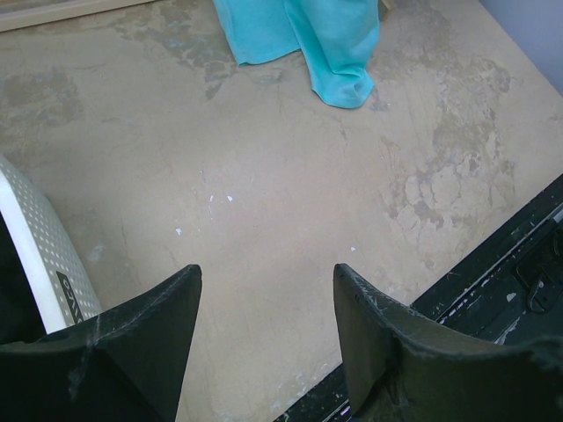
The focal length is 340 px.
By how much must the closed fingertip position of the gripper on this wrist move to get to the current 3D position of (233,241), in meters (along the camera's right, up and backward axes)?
(-0.053, -0.007, -0.253)

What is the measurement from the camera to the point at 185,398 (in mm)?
341

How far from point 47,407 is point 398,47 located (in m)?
0.635

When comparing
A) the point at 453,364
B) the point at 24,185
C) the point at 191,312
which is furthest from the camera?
the point at 24,185

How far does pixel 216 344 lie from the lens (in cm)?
36.3

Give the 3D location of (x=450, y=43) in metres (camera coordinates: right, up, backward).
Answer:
(0.291, 0.301, -0.597)

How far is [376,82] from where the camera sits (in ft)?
1.730

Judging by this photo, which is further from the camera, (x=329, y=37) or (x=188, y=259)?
(x=329, y=37)

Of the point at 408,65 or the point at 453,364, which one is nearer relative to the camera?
the point at 453,364

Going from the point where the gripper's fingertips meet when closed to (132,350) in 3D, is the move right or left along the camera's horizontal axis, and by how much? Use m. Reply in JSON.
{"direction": "left", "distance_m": 0.028}

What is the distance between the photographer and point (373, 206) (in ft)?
1.503

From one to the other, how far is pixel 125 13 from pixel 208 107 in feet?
0.591

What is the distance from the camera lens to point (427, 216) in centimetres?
47.3

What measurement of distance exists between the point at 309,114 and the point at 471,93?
0.979ft

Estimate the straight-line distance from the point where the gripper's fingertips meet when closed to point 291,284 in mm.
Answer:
260

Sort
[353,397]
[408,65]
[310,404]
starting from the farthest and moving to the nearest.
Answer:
[408,65], [310,404], [353,397]

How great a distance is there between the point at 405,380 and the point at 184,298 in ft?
0.273

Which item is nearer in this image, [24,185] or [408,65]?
[24,185]

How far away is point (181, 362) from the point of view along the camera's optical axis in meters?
0.120

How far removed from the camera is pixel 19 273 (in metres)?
0.257

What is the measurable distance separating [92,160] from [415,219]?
41.3 cm

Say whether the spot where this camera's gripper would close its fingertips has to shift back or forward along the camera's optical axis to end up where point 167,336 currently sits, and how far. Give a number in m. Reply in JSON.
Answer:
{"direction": "back", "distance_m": 0.044}

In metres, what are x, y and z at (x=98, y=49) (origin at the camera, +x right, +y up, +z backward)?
(-0.242, 0.213, -0.438)

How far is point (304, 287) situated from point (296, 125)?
218 millimetres

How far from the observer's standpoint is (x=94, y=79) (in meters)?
0.424

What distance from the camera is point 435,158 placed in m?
0.507

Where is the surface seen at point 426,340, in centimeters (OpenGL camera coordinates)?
(2.8, -2.5, -6.8)
